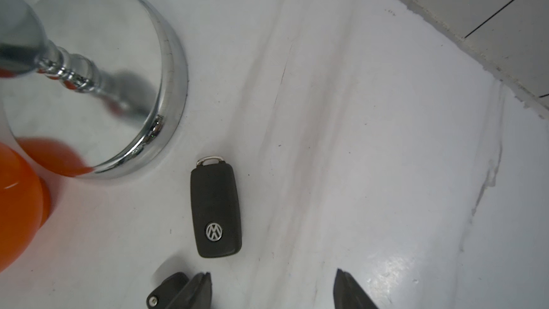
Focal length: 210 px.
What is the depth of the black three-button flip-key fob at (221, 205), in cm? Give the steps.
Physical span ≈ 3.5 cm
Endpoints: (191, 209), (238, 204)
Span in pixels = √((238 - 191)² + (209 - 204)²) = 47 px
Distance = focal length · physical span / span in pixels = 210 · 3.5 / 47 = 15.6 cm
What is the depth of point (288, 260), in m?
0.163
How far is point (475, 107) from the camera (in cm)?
15.9
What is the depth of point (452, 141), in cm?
15.8
